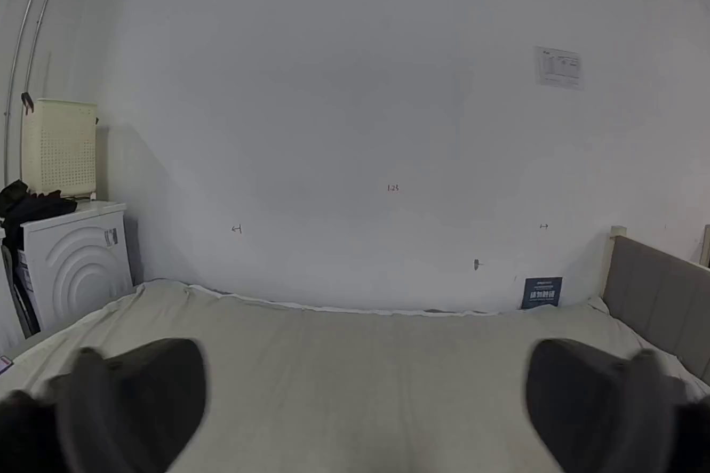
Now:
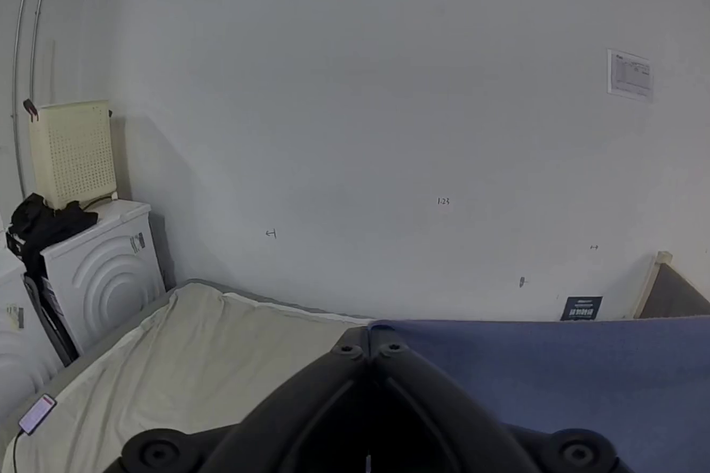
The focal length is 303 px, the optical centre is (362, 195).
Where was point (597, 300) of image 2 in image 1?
[557, 281]
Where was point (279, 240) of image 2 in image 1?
[243, 234]
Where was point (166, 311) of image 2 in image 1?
[132, 298]
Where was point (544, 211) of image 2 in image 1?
[488, 193]
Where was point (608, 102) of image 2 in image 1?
[538, 92]
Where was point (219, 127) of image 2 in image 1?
[194, 131]
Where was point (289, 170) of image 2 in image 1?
[254, 167]
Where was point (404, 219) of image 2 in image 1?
[357, 207]
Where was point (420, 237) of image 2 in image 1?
[373, 223]
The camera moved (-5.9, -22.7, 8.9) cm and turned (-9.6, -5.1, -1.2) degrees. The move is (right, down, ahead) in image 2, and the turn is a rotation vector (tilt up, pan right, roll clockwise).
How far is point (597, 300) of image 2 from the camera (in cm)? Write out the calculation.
Same point in image 1: (557, 281)
Lens distortion: too large to triangulate
Estimated depth: about 94.6 cm
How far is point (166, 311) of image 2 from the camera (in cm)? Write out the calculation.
Same point in image 1: (132, 298)
Lens distortion: too large to triangulate
Estimated depth: about 95.7 cm
